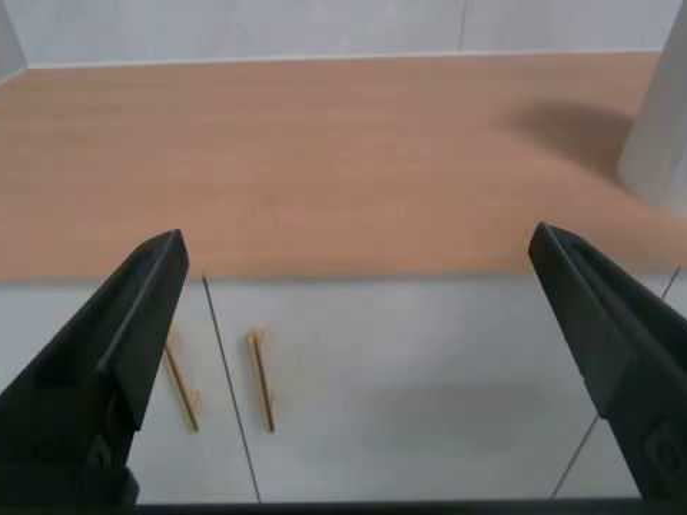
> Please tell me the depth of the spot at (259, 474) as seen from the camera.
0.641 metres
> Check which of the spot at (119, 26) and the spot at (598, 428) is farther from the camera.
The spot at (119, 26)
> I'd like to know how much farther the spot at (417, 70) is than the spot at (617, 153) from where the camera is.
0.272 metres
> Depth estimate for the spot at (361, 417), please.
0.537 metres
